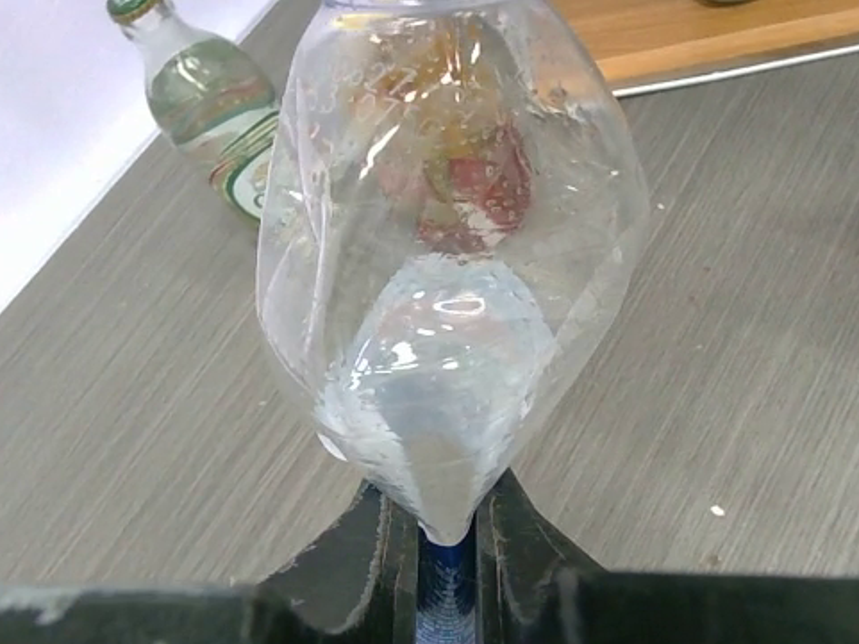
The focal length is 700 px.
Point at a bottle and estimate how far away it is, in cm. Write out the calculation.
Pixel: (213, 100)
Edges: (160, 128), (242, 51)
Span in the image = sqrt((242 - 160)^2 + (128 - 51)^2) = 112 px
Physical span: about 6.0 cm
Depth = focal length * physical span / span in the image = 700 * 6.0 / 112 = 37.5 cm
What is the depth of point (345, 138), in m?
0.10
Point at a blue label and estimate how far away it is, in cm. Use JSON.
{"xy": [447, 568], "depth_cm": 11.6}
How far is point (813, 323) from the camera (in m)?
0.33
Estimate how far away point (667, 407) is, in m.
0.33
